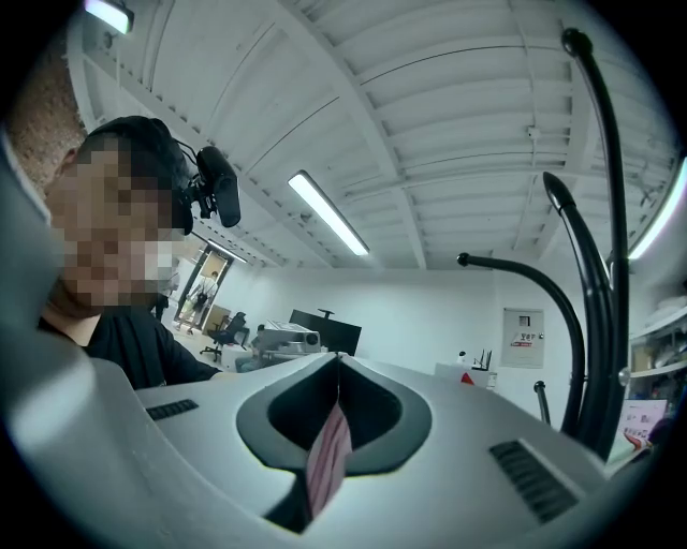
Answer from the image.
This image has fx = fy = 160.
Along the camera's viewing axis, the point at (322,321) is 2.14 metres out.
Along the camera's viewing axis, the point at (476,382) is 0.87 metres out.
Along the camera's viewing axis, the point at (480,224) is 1.34 metres out.
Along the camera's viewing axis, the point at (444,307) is 1.73 metres out.
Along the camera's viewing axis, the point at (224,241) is 4.13 metres out.
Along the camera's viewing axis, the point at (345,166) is 1.34 metres out.
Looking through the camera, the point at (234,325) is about 3.33 metres away.
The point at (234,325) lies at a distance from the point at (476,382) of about 4.33 metres.
